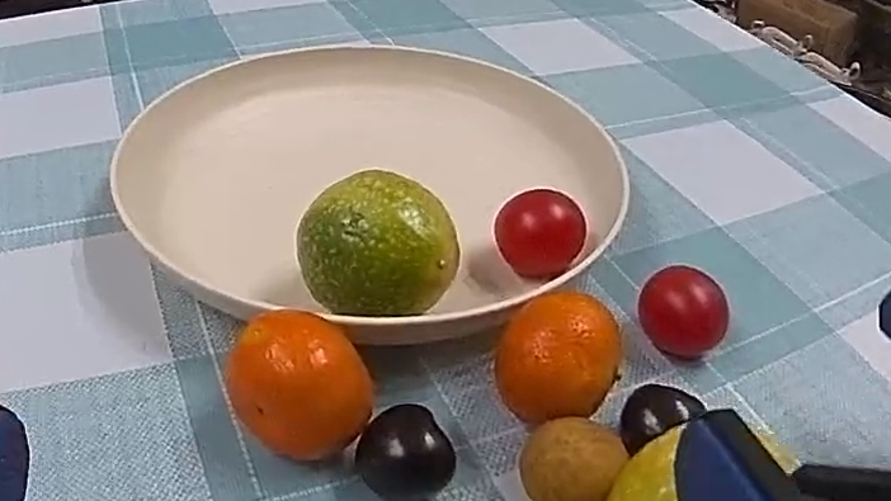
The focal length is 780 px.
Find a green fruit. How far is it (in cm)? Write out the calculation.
Pixel: (378, 242)
Endpoints: (296, 243), (458, 243)
Size in pixels = 458 - 296 = 162 px
Real size ~ 4.9 cm
Depth = focal length * real size / size in pixels = 780 * 4.9 / 162 = 23.6 cm
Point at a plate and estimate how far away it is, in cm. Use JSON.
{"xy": [169, 149], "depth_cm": 32.4}
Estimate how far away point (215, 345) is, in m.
0.250
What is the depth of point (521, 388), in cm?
20.2
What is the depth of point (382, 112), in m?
0.372
